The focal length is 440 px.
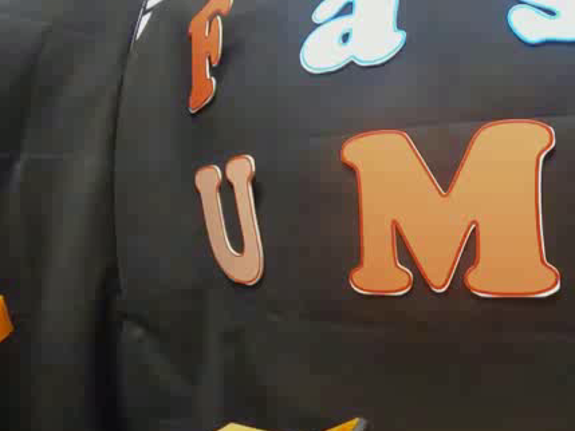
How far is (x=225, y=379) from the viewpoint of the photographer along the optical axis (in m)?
0.968

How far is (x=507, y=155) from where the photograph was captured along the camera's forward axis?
0.579m

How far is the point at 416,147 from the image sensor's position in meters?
0.667

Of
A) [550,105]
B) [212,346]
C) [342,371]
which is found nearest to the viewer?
[550,105]

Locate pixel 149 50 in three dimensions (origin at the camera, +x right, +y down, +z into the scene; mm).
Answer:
(-416, -478, 1040)

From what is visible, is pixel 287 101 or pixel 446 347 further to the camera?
pixel 287 101

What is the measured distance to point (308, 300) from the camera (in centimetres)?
80.5

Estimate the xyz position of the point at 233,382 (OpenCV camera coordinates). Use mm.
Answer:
(-158, 430, 955)

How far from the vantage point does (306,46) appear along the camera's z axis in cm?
79.0

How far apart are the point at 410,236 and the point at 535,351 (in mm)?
302

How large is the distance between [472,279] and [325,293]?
28.0 cm

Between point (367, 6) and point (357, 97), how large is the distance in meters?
0.213

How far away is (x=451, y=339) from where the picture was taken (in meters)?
0.650

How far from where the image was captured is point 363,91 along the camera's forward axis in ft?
2.373

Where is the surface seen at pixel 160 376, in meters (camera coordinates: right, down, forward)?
(-0.374, 0.448, 1.031)

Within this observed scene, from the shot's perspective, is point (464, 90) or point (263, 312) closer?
point (464, 90)

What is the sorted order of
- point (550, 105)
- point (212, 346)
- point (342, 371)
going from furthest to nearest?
point (212, 346) > point (342, 371) > point (550, 105)

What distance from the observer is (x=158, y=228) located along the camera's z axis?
101.1 cm

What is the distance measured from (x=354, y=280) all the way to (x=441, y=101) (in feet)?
1.241

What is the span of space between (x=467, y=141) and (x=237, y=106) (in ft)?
1.591

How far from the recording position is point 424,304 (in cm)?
67.4

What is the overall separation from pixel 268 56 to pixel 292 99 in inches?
5.29

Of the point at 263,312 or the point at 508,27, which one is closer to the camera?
the point at 508,27
